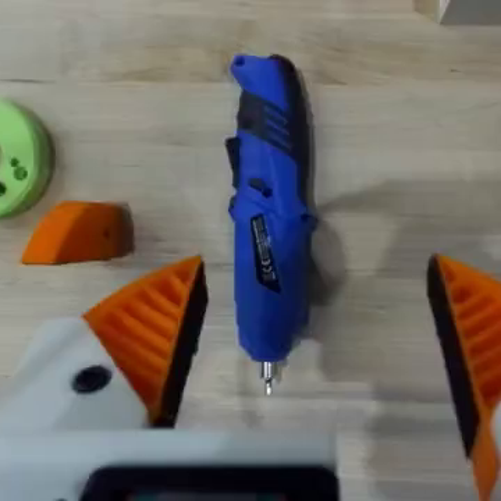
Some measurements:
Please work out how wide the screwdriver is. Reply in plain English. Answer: The true width of the screwdriver is 2.2in.
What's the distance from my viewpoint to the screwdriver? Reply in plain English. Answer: The range from the camera to the screwdriver is 12.8in.
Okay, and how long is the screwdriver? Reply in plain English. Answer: From one end to the other, the screwdriver is roughly 7.9in.
